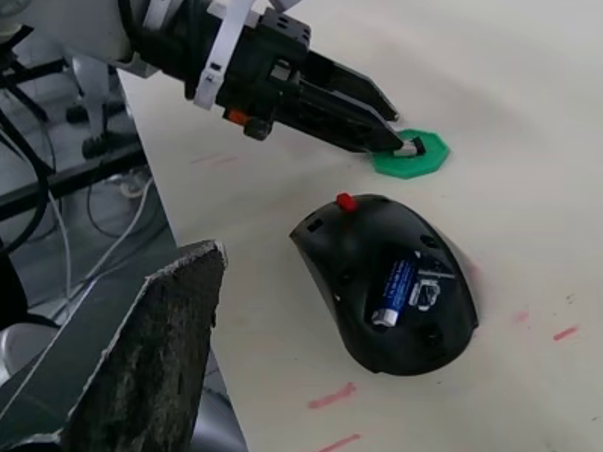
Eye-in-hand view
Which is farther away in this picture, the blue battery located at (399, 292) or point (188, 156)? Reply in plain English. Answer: Probably point (188, 156).
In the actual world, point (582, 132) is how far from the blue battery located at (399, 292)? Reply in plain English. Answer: Roughly 7.1 inches.
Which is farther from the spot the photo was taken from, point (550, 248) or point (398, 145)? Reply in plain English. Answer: Point (398, 145), by depth.
